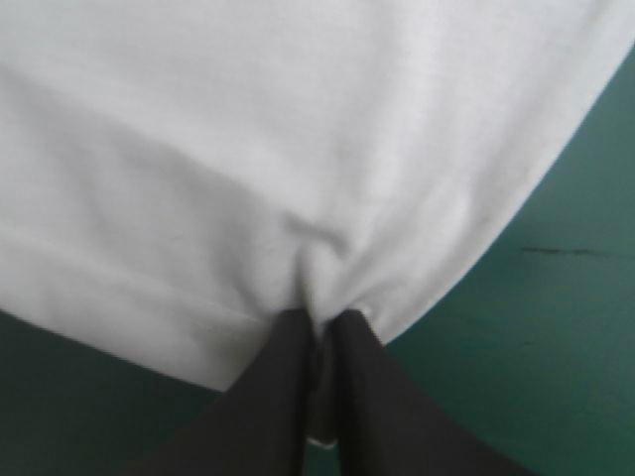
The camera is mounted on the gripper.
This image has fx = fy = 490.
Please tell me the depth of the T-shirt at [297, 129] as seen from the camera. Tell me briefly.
Estimated at 95 mm.

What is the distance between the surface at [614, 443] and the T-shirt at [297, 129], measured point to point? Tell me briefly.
Best guess: 105 mm.

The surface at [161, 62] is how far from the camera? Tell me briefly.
Estimated at 91 mm.

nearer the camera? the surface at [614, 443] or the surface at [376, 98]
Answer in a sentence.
That would be the surface at [376, 98].

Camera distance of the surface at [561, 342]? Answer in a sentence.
I'd say 107 mm.

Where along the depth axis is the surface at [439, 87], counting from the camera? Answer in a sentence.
It's 93 mm away.

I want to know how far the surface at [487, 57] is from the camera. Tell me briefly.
Looks like 92 mm.

